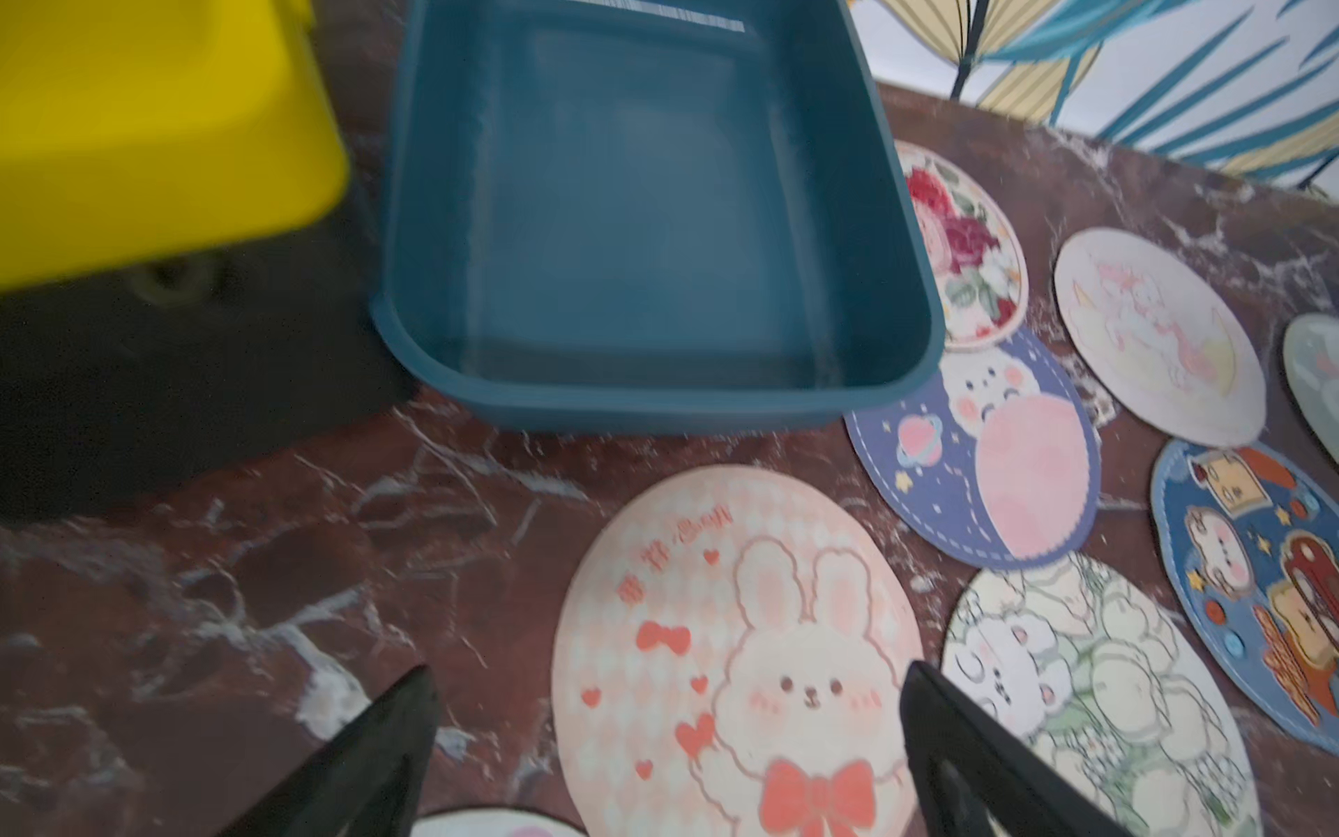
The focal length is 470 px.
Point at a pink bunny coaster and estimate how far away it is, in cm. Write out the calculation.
Position in the image: (732, 652)
Opposite edges: (553, 651), (920, 651)
Span in pixels = 920 - 553 = 367 px
Actual span ≈ 17.9 cm
Distance = focal length * actual span / span in pixels = 470 * 17.9 / 367 = 22.9 cm
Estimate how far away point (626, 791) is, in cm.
19.1
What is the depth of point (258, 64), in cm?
9.3
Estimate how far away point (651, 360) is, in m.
0.26
